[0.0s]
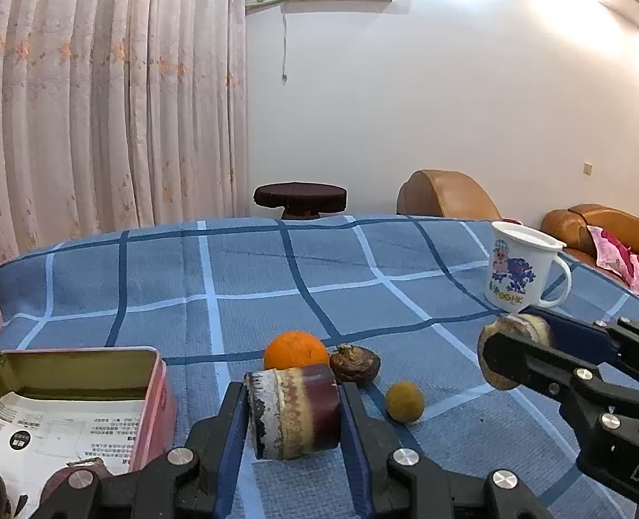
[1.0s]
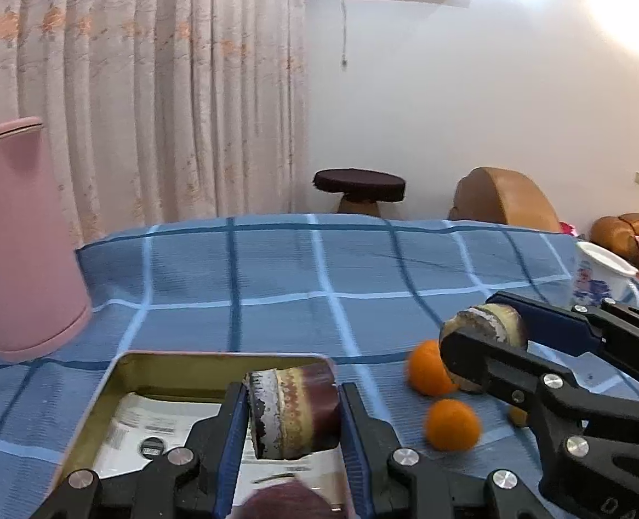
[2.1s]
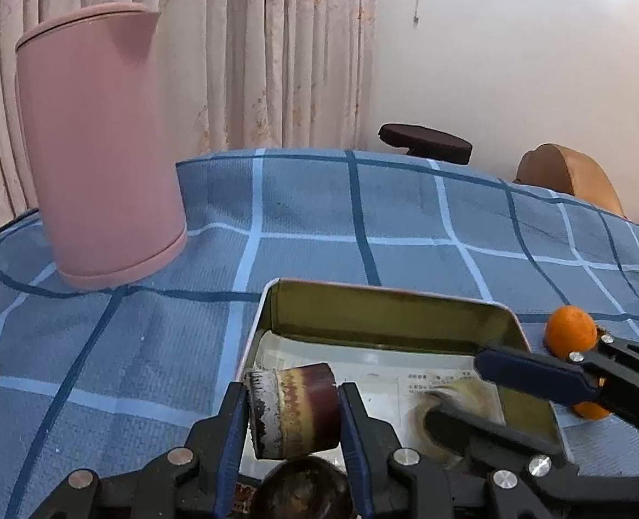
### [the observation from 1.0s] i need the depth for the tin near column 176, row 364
Estimated at 20.6 centimetres.

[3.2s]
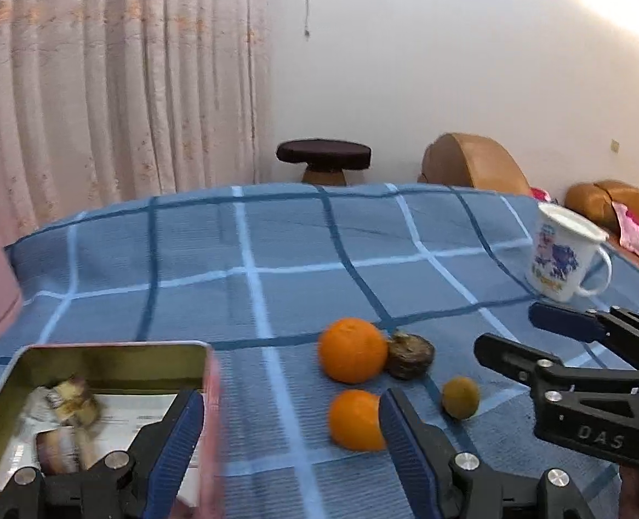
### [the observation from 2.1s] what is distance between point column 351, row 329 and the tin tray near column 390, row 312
Around 2.8 centimetres, point to point.

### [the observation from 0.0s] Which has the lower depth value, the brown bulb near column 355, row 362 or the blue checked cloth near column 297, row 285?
Looks like the brown bulb.

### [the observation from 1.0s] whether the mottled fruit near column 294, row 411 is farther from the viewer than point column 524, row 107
nope

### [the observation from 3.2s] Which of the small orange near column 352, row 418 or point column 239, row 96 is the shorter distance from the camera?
The small orange near column 352, row 418, I think.

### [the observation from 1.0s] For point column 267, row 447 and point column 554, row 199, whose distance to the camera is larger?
I'd go with point column 554, row 199.

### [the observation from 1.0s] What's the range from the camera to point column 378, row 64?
Point column 378, row 64 sits about 225.3 centimetres away.

